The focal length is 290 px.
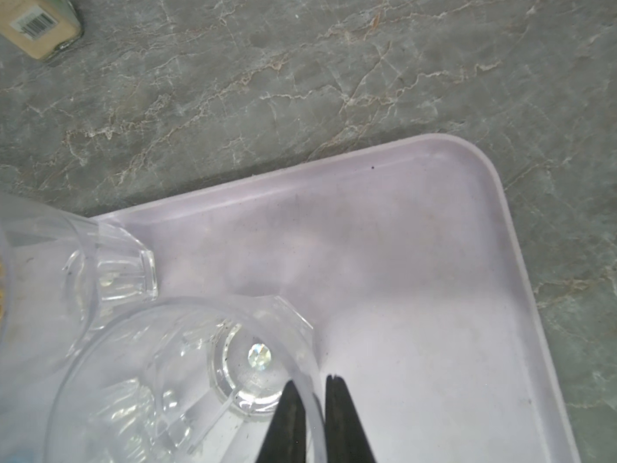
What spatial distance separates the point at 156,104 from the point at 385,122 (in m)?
0.155

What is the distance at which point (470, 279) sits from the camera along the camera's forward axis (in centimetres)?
16.2

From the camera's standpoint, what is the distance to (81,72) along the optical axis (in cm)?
21.2

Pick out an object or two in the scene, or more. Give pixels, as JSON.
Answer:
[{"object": "clear glass", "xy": [184, 374]}]

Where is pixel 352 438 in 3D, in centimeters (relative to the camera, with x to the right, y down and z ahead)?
(1.0, 4.4, 6.8)

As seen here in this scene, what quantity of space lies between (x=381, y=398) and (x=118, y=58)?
273mm

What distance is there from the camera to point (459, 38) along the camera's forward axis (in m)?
0.179

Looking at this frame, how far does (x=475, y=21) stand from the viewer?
0.179 meters

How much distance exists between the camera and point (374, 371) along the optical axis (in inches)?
6.45

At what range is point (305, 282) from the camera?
174 mm

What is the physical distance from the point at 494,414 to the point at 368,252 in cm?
10.1

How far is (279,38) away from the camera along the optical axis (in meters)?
0.195

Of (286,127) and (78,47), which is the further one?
(78,47)

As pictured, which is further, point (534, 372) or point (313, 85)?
point (313, 85)

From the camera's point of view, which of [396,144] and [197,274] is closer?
[396,144]

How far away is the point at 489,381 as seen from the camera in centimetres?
15.6

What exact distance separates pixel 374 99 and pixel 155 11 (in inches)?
6.68

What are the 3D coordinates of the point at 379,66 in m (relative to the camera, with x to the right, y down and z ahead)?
(0.045, -0.099, 0.184)
